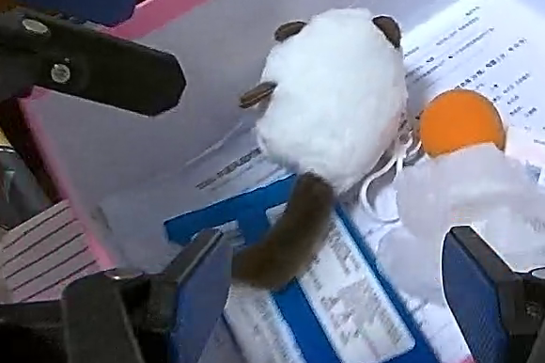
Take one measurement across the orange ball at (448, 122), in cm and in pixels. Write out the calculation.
Real size ≈ 4.0 cm
Endpoints: (419, 126), (501, 116)
Apparent size = √((501 − 419)² + (126 − 116)²) = 83 px
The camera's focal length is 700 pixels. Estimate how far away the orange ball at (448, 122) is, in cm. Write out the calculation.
Distance = focal length × real size / apparent size = 700 × 4.0 / 83 = 33.7 cm
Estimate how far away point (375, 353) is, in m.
0.274
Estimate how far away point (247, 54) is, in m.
0.354
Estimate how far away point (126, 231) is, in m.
0.341
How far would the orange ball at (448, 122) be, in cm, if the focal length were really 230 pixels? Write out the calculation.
Distance = focal length × real size / apparent size = 230 × 4.0 / 83 = 11.1 cm
